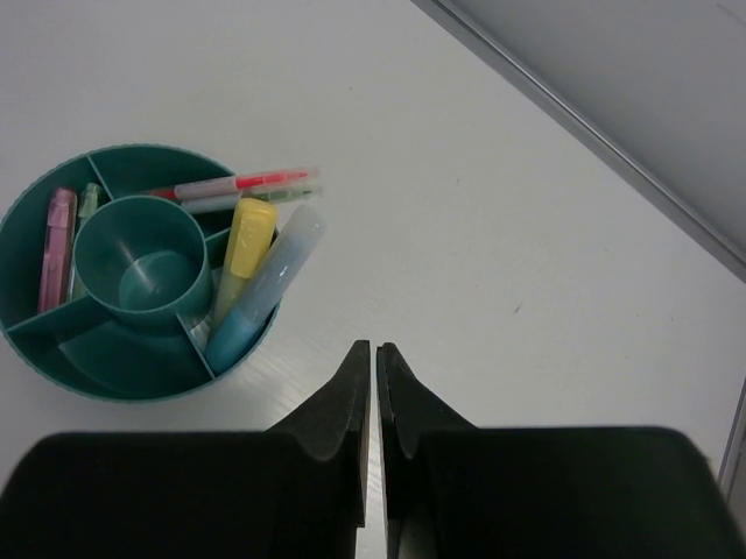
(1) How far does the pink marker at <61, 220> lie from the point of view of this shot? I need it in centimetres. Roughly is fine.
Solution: Estimated at 26 cm.
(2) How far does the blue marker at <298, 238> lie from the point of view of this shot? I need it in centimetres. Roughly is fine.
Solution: Estimated at 25 cm.
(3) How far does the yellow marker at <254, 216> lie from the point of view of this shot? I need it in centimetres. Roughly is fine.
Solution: Estimated at 26 cm.
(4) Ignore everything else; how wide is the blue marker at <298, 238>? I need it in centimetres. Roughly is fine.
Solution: I'd put it at 2 cm.
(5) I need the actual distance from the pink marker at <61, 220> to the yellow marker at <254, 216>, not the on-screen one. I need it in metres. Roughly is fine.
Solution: Somewhere around 0.11 m.
